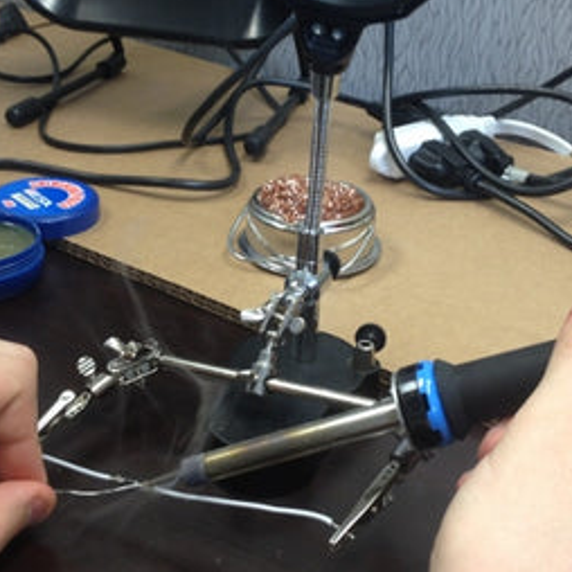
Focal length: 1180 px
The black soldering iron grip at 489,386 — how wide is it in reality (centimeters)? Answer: Maybe 2.2 centimeters.
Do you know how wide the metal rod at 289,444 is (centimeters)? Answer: It's about 1.1 centimeters across.
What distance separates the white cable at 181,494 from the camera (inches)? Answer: About 18.6 inches.
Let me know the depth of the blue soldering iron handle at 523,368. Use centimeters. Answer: Maybe 41.7 centimeters.
